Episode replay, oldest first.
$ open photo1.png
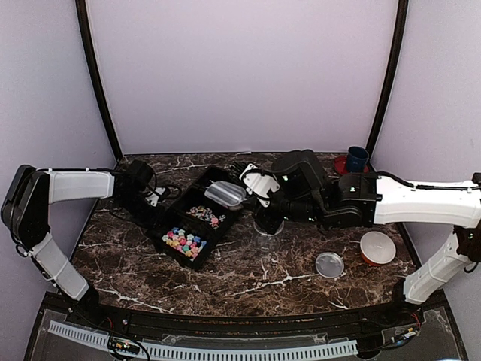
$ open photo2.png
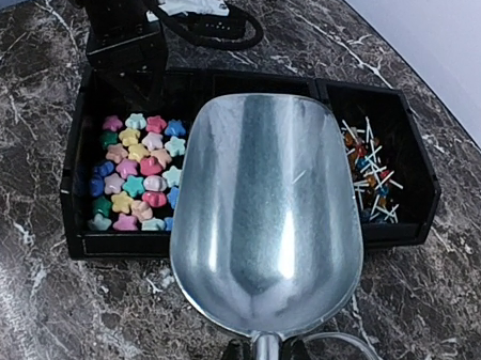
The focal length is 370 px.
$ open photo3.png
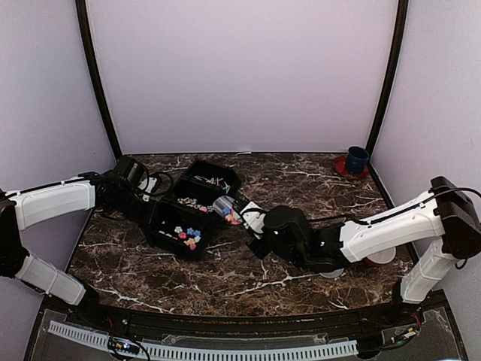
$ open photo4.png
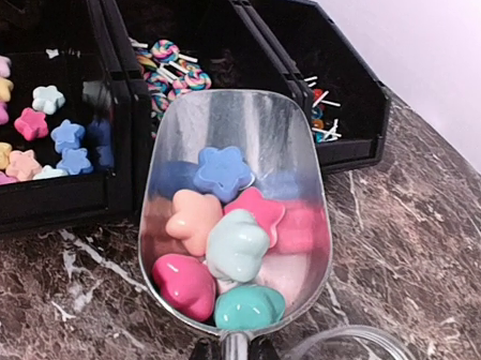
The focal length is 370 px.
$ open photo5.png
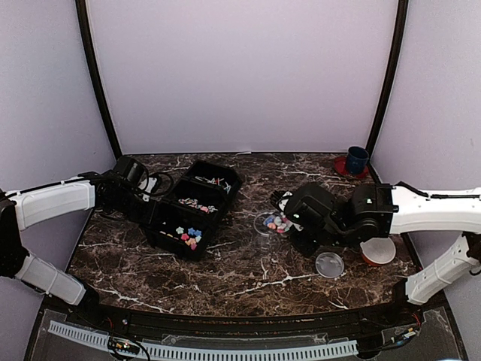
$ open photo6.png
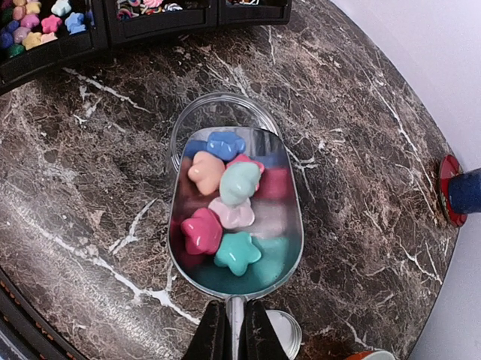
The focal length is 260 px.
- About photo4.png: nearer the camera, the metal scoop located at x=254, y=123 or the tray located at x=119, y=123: metal scoop
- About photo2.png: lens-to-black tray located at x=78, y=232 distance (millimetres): 281
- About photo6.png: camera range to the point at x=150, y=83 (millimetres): 276
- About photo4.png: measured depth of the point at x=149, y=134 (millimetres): 181
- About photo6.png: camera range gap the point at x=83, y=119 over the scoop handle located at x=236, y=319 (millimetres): 166
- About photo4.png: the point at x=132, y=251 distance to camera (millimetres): 248
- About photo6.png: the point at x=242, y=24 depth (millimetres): 267
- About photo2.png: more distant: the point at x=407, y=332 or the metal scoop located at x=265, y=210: point at x=407, y=332
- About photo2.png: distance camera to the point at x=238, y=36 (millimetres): 322
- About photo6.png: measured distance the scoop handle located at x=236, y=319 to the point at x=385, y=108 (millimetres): 451
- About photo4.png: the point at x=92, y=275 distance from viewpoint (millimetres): 227
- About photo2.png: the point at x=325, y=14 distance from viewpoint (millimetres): 594
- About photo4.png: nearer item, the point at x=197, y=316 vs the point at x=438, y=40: point at x=197, y=316
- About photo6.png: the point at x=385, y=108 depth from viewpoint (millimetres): 393
